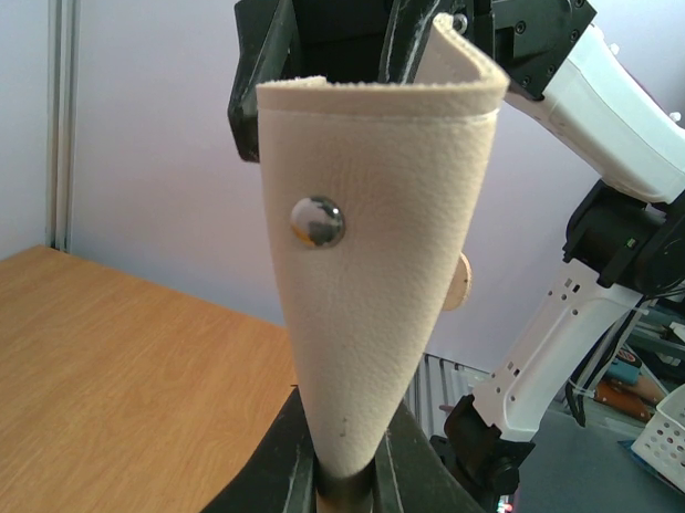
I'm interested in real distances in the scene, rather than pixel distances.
- the point at column 71, row 105 ↔ the point at column 540, row 404 distance: 33 in.
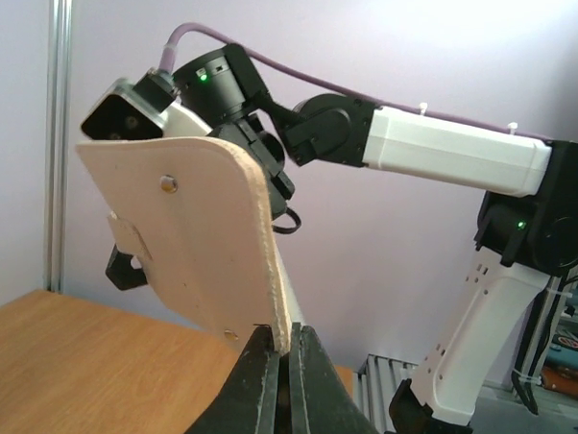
- the point at column 337, row 296 ↔ the point at column 207, row 86 distance: 22 in.
